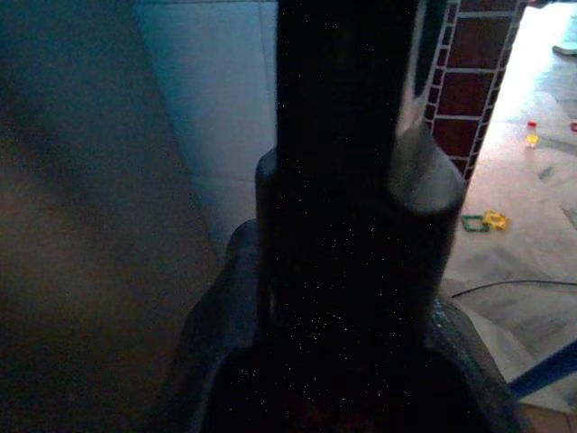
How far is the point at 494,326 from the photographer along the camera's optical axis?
2.912 ft

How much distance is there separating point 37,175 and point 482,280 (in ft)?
3.376

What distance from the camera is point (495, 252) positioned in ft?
3.470

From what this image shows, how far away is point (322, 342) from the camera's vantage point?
0.060 metres

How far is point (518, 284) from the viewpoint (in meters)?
0.968

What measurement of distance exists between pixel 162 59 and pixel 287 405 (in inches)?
18.02

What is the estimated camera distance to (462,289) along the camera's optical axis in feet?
3.195

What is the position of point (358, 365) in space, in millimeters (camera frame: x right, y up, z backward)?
(12, -24, -61)

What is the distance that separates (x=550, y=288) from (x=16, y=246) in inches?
44.21

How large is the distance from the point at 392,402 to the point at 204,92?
44.9 centimetres

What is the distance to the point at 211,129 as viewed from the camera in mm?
490

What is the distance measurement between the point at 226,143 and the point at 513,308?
83.5 centimetres

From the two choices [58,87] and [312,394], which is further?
[58,87]

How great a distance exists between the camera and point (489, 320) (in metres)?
0.898

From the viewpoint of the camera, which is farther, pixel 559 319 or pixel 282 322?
pixel 559 319

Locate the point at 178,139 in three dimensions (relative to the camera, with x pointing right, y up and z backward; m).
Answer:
(-0.152, 0.109, -0.515)

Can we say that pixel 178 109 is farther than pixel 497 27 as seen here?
Yes

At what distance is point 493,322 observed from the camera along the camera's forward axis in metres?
0.896

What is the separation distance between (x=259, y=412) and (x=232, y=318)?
16 mm

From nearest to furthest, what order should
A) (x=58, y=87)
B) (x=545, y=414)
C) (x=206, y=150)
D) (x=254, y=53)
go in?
1. (x=58, y=87)
2. (x=254, y=53)
3. (x=206, y=150)
4. (x=545, y=414)

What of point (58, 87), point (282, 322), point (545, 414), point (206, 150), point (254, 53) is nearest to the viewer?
point (282, 322)

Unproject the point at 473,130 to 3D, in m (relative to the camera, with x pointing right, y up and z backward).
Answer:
(0.200, 0.095, -0.396)

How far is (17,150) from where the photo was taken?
241 mm
